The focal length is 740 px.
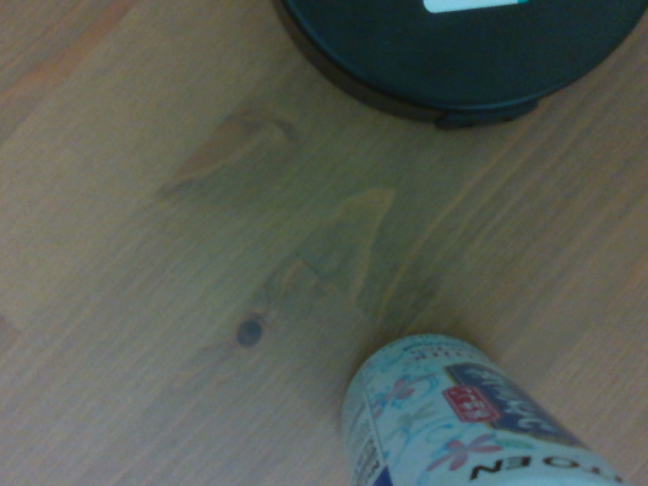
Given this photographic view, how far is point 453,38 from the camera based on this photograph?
0.719 ft

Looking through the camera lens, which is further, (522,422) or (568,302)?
(568,302)

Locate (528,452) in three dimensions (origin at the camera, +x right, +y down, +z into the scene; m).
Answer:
(0.041, 0.042, 0.150)

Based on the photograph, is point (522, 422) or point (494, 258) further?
point (494, 258)

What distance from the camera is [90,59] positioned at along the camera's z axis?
24.5 cm

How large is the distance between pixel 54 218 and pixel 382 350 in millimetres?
115

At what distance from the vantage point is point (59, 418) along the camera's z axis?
248 mm

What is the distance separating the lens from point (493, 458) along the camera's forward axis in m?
0.150

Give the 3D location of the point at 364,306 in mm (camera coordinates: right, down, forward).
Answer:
(14, 21, 249)

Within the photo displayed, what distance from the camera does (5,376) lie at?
0.810 ft

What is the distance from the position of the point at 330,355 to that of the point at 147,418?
0.063 meters

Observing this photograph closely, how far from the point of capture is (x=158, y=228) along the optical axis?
0.809 ft

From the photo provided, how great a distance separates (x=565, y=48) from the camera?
0.723 ft

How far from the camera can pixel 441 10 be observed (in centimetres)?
21.9

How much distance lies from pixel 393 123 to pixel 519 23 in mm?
51

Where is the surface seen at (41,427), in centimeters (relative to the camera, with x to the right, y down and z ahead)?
(-9.2, 6.0, 24.8)

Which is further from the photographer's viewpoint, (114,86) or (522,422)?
(114,86)

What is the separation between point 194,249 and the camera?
247 mm

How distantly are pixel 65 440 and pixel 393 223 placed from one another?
5.08 inches

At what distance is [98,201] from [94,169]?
0.035ft

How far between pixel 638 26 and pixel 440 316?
0.386 feet
